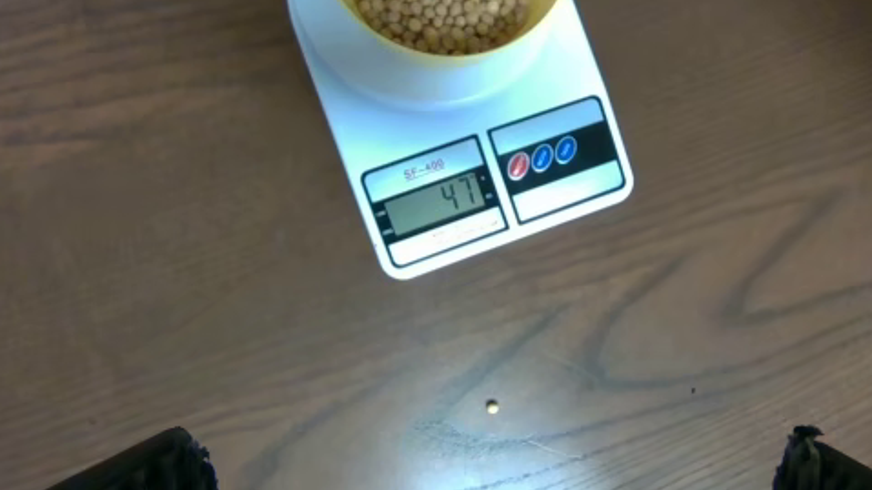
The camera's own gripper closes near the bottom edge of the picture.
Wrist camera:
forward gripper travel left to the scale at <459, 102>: 9.8 inches
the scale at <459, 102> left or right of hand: left
